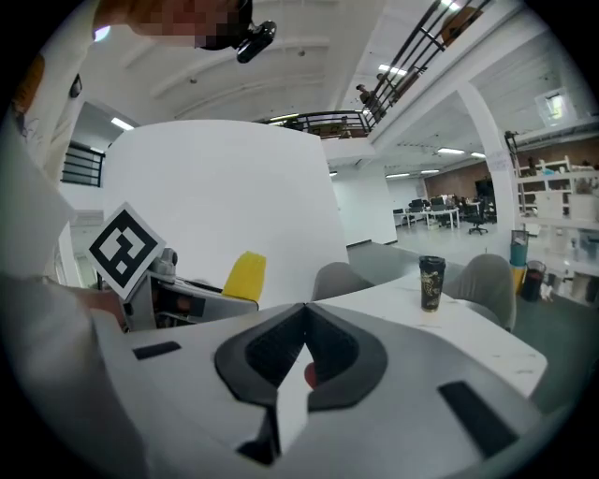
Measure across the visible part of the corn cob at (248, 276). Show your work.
Actual size ≈ 4.7 cm
Endpoints: (230, 271), (264, 281)
Size in pixels = √((264 - 230)² + (281 - 271)²) = 35 px
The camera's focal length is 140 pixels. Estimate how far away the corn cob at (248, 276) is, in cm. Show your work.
Distance from the camera = focal length × actual size / size in pixels = 140 × 4.7 / 35 = 18.8 cm
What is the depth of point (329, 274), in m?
0.935
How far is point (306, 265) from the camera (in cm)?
148.3
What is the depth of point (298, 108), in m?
4.473
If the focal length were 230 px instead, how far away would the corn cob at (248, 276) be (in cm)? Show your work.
Distance from the camera = focal length × actual size / size in pixels = 230 × 4.7 / 35 = 30.9 cm
